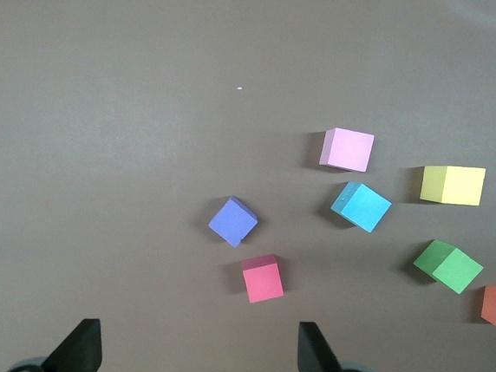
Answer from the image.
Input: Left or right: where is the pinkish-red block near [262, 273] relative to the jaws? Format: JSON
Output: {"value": "right"}
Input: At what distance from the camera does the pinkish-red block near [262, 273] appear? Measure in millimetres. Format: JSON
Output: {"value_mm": 570}
